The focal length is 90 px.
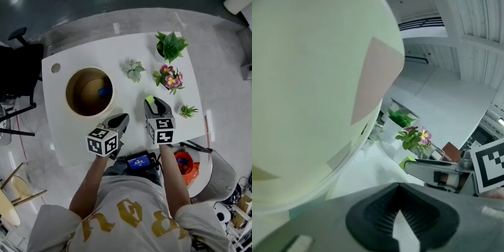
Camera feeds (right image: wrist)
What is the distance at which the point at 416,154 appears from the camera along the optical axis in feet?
0.88

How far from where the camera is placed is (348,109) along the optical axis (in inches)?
1.74

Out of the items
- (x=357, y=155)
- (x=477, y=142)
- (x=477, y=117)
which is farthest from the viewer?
(x=477, y=142)

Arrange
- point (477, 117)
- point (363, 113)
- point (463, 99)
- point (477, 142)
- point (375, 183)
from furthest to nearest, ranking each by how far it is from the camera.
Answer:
point (477, 142), point (463, 99), point (477, 117), point (375, 183), point (363, 113)

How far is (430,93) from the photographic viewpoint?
2305 mm

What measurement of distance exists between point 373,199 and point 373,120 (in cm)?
6.7

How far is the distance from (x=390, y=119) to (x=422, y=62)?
9.228 ft

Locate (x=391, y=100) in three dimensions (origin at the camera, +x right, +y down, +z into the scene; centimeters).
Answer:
(46.3, -89.8, 319.3)

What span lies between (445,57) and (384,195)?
302.1cm

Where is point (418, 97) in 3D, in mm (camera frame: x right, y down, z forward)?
(1171, -874, 2527)

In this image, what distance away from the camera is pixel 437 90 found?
218.2 cm

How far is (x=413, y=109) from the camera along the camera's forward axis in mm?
2584

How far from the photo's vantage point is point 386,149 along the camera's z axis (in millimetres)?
344

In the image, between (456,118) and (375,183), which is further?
(456,118)

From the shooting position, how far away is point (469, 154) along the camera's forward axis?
112mm

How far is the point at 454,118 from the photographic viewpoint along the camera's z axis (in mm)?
1783

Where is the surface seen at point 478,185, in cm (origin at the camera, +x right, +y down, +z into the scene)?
(12.5, 7.5, 6.0)

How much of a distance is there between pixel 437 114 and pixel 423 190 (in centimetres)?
251.4

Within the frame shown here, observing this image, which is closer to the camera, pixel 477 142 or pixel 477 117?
pixel 477 117

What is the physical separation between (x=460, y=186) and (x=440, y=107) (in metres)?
2.53

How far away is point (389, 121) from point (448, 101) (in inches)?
94.92

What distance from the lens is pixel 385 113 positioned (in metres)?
2.70

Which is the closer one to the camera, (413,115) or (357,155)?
(357,155)
